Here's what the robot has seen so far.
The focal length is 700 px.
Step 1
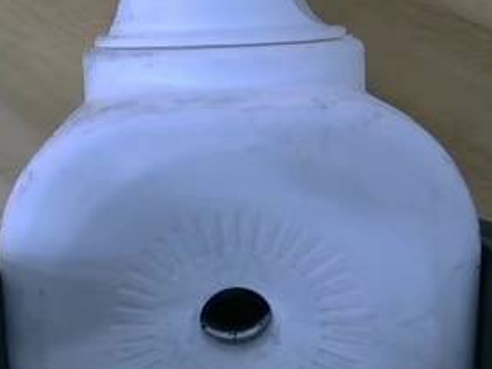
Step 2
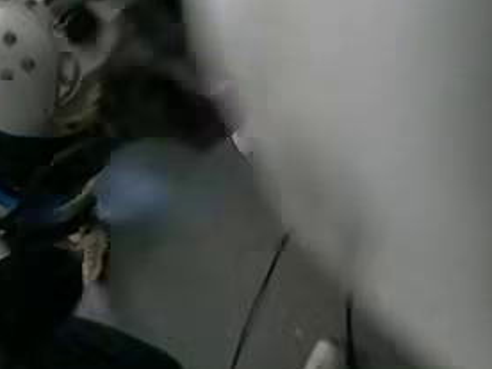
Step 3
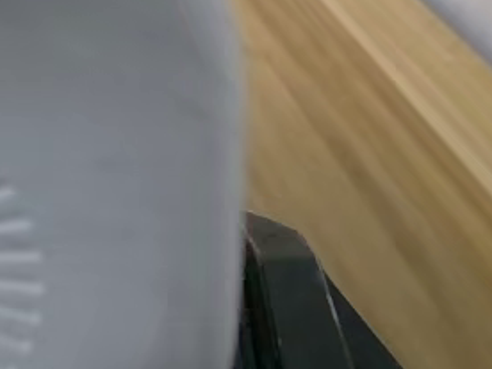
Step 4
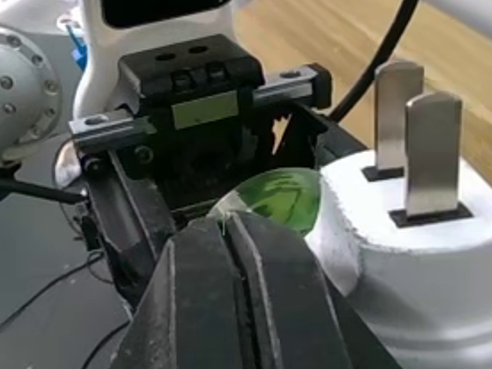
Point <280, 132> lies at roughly 8.5 in from the camera.
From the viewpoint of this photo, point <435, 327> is 4.0 in away.
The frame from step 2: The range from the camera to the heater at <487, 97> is 3.6 in.
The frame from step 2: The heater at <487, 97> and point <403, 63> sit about 0.5 in from each other.
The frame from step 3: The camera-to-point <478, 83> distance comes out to 16.8 in.
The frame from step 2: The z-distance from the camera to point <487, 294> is 4.2 in.
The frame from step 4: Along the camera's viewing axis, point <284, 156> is 8.5 in out.
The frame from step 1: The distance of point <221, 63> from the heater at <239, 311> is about 1.2 in.
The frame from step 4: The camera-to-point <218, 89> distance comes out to 7.6 in.
